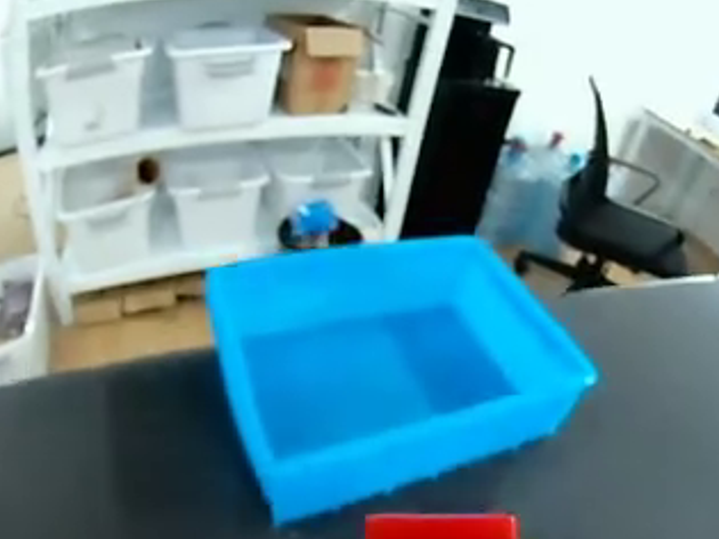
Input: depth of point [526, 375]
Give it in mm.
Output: Close to 350 millimeters.
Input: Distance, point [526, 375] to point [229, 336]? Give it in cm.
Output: It comes to 22.3 centimeters.
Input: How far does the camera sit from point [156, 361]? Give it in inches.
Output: I'd say 13.7 inches.
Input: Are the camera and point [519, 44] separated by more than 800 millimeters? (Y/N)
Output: Y.
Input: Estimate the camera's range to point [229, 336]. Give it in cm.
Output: Looks like 28.0 centimeters.
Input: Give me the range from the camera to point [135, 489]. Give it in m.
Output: Point [135, 489] sits about 0.258 meters away.
